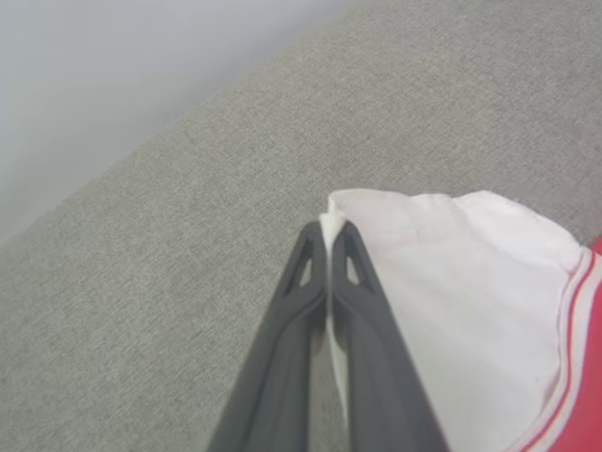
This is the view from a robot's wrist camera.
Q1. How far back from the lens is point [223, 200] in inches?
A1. 10.2 inches

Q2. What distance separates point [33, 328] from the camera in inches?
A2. 9.9 inches

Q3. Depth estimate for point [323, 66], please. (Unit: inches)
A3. 11.8 inches

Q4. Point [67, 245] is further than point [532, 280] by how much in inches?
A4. 3.2 inches

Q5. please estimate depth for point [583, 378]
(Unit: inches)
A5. 7.0 inches

